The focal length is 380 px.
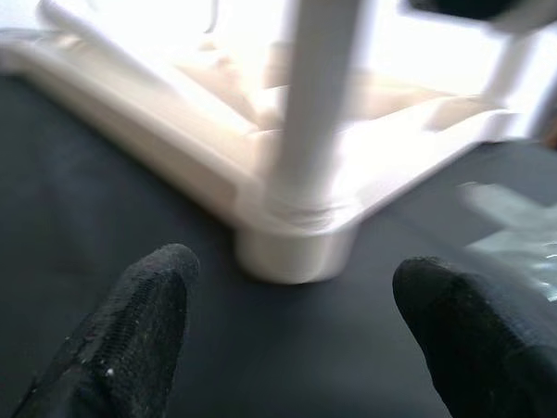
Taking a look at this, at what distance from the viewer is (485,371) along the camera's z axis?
0.067 metres

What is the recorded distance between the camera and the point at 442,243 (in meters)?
0.261

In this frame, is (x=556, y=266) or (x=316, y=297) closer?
(x=316, y=297)

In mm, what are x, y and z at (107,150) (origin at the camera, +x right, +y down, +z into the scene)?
(-134, -46, 297)

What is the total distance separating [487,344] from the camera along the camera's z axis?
67 mm

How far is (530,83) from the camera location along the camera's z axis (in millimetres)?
402

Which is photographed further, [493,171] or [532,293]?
[493,171]

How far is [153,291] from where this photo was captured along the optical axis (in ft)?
0.241

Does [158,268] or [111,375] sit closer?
[111,375]

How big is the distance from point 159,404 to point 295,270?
0.128 m

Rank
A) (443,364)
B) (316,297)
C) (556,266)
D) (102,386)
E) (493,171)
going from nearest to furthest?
(102,386) → (443,364) → (316,297) → (556,266) → (493,171)

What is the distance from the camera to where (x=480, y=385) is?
0.224 ft

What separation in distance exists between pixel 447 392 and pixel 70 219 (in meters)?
0.222

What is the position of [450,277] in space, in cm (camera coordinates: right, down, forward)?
(3.7, 1.5, 8.1)

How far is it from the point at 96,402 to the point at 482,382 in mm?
65

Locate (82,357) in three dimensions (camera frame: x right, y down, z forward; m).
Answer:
(-0.031, 0.023, 0.059)

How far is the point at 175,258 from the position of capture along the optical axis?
88 millimetres

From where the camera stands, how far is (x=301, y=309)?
0.620ft

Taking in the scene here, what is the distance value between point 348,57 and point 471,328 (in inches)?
4.24

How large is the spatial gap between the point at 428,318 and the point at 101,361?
2.67 inches

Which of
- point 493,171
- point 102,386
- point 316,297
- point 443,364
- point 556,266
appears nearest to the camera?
point 102,386

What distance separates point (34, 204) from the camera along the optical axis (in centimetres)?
23.7

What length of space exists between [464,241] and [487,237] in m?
0.020
